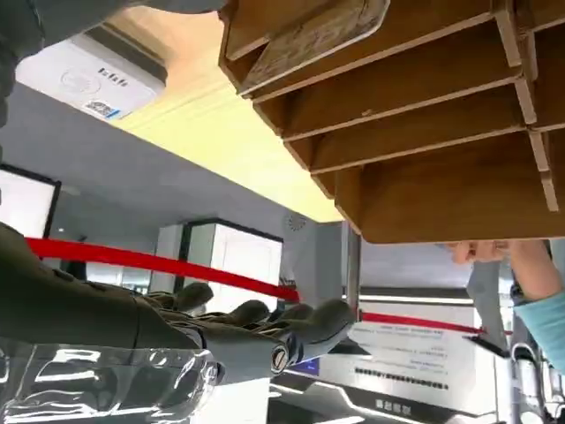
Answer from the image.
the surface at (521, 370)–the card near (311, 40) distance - 91 inches
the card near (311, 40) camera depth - 5 inches
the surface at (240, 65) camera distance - 7 inches
